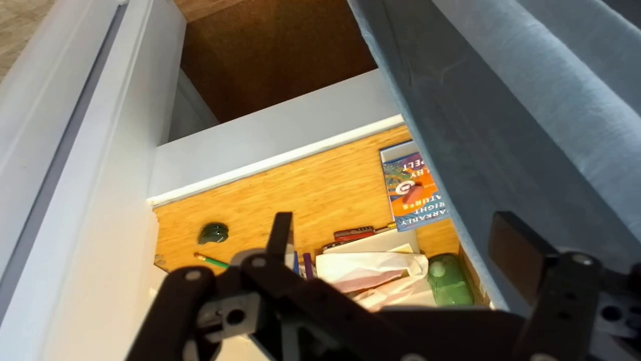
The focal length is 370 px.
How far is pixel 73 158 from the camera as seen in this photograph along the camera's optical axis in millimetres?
597

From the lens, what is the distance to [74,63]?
767 mm

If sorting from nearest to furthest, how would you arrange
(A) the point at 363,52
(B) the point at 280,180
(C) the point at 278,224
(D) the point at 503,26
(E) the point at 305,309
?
(E) the point at 305,309, (C) the point at 278,224, (D) the point at 503,26, (B) the point at 280,180, (A) the point at 363,52

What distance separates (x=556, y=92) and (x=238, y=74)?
4.103ft

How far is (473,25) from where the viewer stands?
0.902 ft

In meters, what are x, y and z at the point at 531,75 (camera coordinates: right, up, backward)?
(0.126, 0.065, -0.223)

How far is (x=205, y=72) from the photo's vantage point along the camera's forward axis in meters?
1.302

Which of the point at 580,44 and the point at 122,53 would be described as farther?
the point at 122,53

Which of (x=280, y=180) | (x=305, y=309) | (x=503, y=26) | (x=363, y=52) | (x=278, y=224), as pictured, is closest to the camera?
(x=305, y=309)

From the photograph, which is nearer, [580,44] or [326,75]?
[580,44]

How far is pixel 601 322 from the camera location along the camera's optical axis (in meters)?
0.114

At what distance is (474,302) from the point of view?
999mm

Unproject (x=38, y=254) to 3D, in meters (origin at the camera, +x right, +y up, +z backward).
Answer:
(-0.372, -0.093, -0.480)

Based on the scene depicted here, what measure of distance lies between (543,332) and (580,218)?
0.816 feet

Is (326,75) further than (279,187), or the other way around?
(326,75)

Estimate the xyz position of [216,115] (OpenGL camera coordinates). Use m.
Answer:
(-0.419, 0.266, -1.445)

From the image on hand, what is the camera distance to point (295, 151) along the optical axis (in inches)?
24.58

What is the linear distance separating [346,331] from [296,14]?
127.2 cm

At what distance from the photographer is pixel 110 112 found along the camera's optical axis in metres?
0.659

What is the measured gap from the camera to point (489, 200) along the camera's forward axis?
314 mm

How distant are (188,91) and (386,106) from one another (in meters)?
0.804

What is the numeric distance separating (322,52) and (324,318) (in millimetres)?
1328

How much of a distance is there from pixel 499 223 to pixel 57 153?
72.9 cm
